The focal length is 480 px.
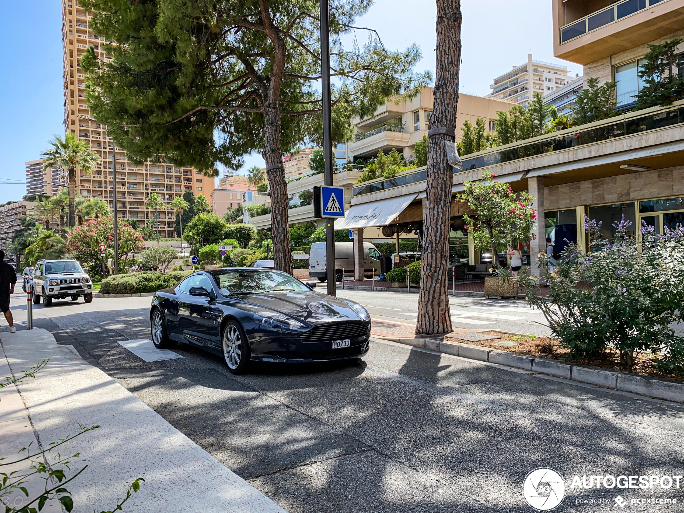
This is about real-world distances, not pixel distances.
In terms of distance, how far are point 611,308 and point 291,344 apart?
147 inches

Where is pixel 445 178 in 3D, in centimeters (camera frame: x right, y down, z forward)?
(184, -139, 852)

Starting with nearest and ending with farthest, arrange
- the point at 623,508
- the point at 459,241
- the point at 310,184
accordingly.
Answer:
1. the point at 623,508
2. the point at 459,241
3. the point at 310,184

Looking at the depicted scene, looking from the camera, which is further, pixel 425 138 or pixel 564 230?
pixel 425 138

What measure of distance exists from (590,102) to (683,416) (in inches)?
660

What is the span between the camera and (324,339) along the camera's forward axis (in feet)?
19.9

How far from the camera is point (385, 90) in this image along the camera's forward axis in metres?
16.3

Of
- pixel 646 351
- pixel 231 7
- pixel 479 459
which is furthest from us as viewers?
pixel 231 7

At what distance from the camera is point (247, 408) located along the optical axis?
4.88 metres

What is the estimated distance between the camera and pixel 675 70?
717 inches

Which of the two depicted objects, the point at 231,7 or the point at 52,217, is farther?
the point at 52,217

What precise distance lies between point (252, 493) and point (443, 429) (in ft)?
6.22

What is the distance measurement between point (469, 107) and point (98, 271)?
3355 cm

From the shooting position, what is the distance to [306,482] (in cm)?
320

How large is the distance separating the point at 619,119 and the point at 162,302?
15.4m

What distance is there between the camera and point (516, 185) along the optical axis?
21.6m

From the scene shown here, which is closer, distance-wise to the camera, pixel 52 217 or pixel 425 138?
pixel 425 138

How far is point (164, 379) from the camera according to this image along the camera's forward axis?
6.18m

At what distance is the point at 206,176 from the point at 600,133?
14.1 metres

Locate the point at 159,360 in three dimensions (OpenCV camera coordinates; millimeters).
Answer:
(-2809, 1607, 7391)

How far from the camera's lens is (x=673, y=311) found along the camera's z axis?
519 centimetres

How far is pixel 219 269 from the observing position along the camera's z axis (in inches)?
310

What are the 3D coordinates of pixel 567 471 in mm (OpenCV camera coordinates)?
(1541, 1472, 3275)
